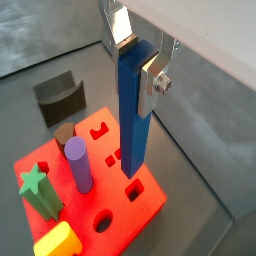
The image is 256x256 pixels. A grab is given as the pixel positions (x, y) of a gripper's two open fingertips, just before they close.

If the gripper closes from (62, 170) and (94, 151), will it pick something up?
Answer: Yes

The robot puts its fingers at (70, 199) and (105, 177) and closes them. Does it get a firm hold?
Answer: No

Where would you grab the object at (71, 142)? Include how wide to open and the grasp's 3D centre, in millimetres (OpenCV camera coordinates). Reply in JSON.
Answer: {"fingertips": [[62, 169], [94, 153]], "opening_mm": 54, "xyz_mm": [-77, 40, 260]}

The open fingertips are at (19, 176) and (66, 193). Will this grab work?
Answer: Yes

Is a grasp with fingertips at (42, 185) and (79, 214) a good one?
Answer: No

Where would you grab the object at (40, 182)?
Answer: [[21, 210], [54, 173]]

